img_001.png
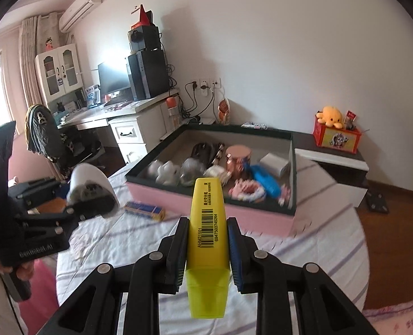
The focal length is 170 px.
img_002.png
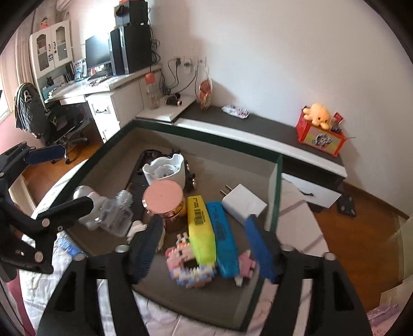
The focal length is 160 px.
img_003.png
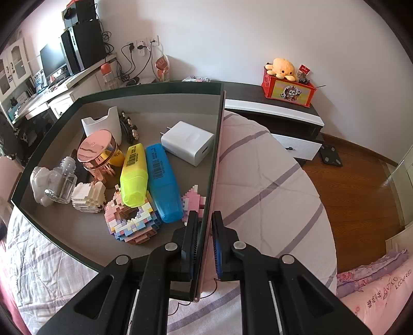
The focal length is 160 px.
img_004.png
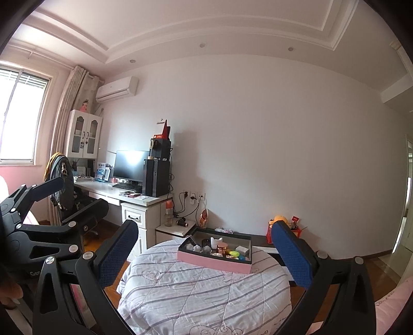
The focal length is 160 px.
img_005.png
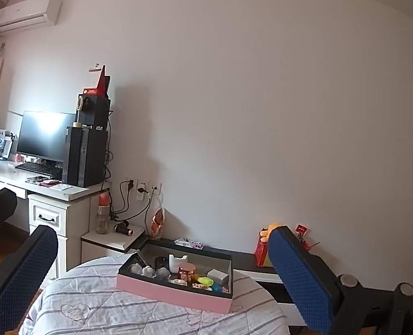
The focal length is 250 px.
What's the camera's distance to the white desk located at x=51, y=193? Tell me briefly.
Maybe 119.4 cm.
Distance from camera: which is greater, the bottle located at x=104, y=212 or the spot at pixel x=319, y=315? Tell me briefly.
The bottle located at x=104, y=212 is the farther one.
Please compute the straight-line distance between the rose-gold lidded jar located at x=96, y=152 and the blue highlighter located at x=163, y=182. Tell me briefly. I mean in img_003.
About 7.4 cm apart.
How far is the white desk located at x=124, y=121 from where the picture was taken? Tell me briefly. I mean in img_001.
Around 104.4 cm.
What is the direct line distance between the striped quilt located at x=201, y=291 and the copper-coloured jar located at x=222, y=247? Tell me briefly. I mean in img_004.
Around 23.6 cm.
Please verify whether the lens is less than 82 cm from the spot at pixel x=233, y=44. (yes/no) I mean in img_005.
No.
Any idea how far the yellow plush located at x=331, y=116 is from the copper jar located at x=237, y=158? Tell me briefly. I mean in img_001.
97.4 cm
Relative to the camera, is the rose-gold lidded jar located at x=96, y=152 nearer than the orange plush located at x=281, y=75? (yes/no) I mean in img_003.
Yes.
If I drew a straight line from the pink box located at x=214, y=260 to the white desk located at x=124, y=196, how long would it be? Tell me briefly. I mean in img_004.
Roughly 119.5 cm in a straight line.
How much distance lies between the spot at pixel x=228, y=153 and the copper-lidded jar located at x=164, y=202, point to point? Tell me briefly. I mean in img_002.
Estimated: 13.9 cm.
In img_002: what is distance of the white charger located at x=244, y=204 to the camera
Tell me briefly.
Approximately 19.8 cm.
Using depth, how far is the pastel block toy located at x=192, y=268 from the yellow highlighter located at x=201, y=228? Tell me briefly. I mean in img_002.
Around 4.7 cm, point to point.
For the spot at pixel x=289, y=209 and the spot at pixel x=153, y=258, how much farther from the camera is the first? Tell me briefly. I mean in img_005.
About 93.1 cm.
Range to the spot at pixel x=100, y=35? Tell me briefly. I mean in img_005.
The camera is 169.8 cm from the spot at pixel x=100, y=35.
